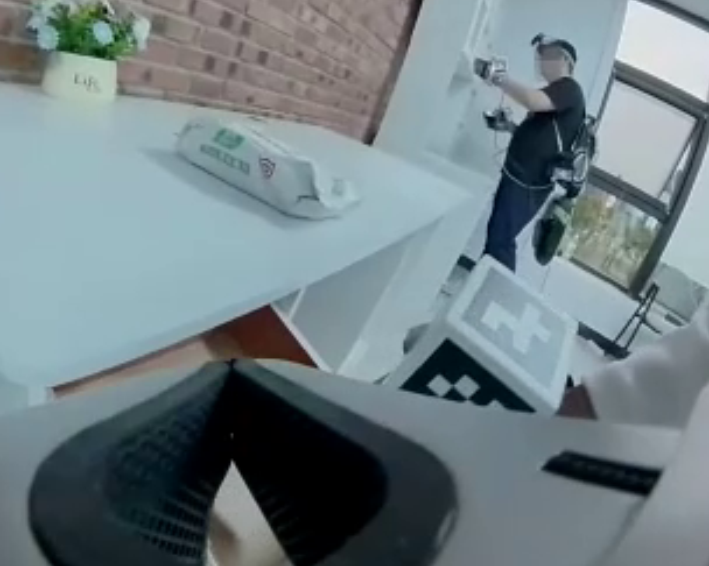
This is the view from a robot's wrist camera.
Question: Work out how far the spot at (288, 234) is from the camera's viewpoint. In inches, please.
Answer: 11.7 in

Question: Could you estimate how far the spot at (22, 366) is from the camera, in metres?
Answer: 0.094 m

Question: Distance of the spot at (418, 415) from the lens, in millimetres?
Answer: 90 mm

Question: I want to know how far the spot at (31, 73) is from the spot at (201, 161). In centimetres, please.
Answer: 43.2 cm

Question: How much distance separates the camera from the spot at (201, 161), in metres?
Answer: 0.328 m

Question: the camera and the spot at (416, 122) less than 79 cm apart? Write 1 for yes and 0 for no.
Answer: 0

